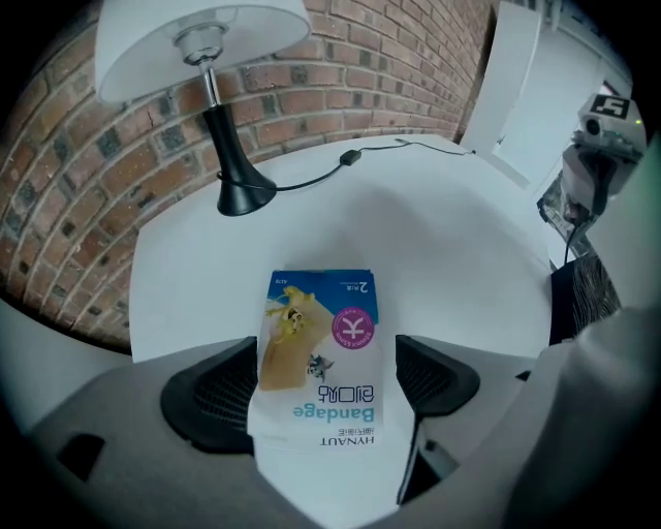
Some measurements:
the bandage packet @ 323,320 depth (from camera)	0.11 m
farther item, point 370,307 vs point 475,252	Point 475,252
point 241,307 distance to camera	0.14 m
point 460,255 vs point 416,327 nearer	Point 416,327
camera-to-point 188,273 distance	0.15 m
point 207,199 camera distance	0.22 m
